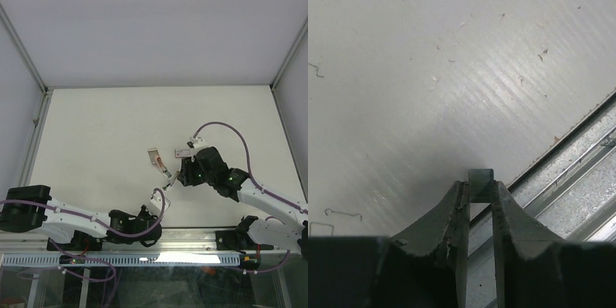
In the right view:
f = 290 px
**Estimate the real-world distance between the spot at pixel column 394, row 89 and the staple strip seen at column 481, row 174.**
2.5 inches

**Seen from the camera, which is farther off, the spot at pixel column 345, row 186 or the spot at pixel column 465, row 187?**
The spot at pixel column 345, row 186

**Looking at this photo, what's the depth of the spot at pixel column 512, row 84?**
6.0 inches

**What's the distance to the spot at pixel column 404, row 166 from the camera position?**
6.3 inches

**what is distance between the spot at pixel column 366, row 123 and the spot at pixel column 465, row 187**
2.6 inches

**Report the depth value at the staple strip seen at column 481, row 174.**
6.1 inches

